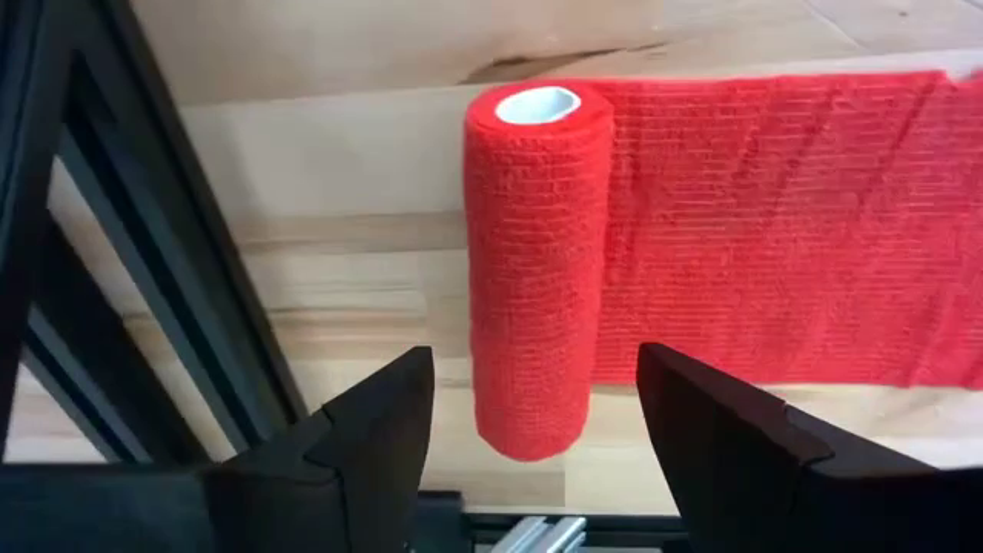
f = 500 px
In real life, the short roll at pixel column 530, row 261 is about 0.098 meters long.
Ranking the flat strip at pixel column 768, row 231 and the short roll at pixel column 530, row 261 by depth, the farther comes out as the flat strip.
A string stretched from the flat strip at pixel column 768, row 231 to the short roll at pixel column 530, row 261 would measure 0.080 meters.
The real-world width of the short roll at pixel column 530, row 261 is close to 0.032 meters.
